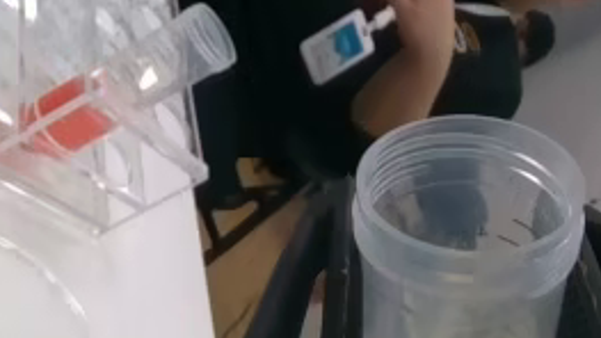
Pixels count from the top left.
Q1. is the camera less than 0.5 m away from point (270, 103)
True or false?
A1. false

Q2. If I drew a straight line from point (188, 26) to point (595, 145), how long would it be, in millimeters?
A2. 3189 mm

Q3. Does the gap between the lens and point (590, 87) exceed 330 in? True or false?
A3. false

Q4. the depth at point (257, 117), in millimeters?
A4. 1063 mm

